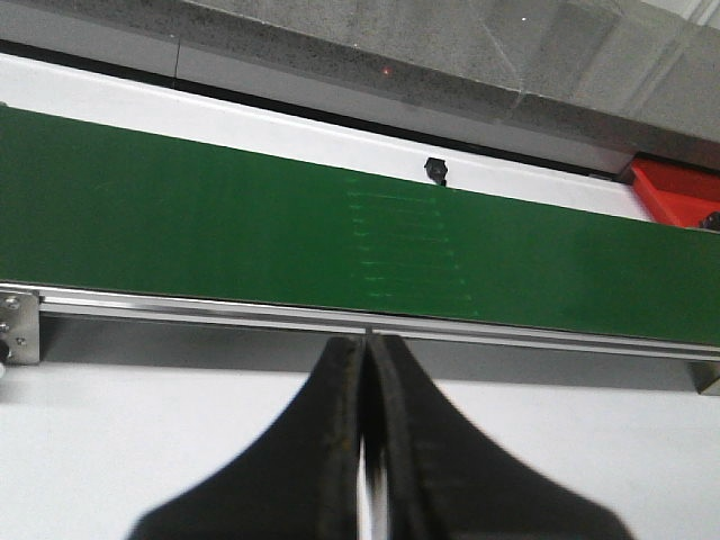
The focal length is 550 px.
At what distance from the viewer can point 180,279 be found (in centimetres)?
32.6

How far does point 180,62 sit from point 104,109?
0.095 m

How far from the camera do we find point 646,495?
1.362 feet

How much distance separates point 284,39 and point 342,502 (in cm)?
54.9

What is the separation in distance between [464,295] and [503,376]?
0.100 meters

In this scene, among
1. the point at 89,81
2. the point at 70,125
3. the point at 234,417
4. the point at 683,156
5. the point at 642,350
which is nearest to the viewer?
the point at 234,417

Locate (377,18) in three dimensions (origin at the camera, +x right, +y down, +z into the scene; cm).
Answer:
(1.9, -26.1, 64.0)

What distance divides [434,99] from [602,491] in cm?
42.0

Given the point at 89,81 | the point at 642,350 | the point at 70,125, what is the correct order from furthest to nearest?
the point at 89,81 → the point at 642,350 → the point at 70,125

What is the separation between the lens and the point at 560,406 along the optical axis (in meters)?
0.449

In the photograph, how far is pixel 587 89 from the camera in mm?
705

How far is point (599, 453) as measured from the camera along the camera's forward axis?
428 mm

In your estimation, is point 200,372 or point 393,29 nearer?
point 200,372

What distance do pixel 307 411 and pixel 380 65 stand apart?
546mm

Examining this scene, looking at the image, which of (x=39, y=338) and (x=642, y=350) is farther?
(x=642, y=350)

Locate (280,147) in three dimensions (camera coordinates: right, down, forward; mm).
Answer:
(-83, -101, 572)

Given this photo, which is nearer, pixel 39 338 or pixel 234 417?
pixel 39 338

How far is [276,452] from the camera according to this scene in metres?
0.073

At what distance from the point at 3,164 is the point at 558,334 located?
1.271 feet

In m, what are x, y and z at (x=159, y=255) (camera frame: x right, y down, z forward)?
(-0.122, 0.007, 0.333)

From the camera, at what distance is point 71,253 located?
315 mm

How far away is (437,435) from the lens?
0.078m

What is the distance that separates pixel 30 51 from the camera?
541mm
